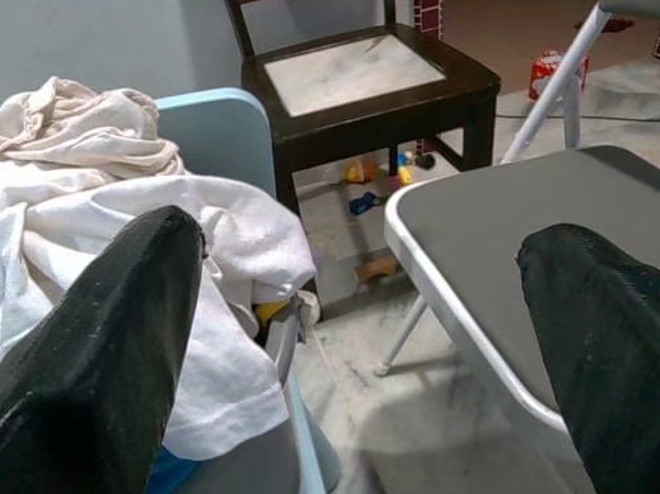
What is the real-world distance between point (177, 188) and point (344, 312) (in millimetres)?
876

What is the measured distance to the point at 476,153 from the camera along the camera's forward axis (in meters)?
0.954

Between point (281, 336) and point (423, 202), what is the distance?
1.334 ft

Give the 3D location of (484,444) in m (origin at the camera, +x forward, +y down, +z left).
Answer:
(0.896, 0.327, -0.256)

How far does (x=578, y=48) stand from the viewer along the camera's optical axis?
69.8cm

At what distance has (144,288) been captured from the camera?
0.073m

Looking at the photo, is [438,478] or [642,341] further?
[438,478]

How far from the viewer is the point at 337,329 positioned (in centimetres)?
110.2

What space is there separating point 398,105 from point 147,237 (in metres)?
0.823

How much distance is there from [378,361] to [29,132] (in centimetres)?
82.1

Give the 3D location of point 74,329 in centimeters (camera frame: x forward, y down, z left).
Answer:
(6.3, 1.0, 3.0)

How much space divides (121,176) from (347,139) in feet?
1.942

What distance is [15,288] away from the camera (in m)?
0.228

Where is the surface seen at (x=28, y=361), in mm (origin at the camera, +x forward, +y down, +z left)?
(60, 13, 34)

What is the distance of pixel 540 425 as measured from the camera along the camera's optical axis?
0.452 meters

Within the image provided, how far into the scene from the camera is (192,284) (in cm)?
9.8

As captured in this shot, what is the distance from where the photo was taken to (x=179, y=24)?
114.7 cm

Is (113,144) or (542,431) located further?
(542,431)

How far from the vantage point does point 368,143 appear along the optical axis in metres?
0.874

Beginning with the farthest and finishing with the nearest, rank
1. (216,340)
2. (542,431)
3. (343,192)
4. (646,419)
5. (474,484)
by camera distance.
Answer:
1. (343,192)
2. (474,484)
3. (542,431)
4. (216,340)
5. (646,419)

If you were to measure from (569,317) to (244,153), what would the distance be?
43.7cm

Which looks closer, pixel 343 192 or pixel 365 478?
pixel 365 478

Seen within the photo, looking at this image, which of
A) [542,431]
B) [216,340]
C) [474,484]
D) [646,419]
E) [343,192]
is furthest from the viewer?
[343,192]
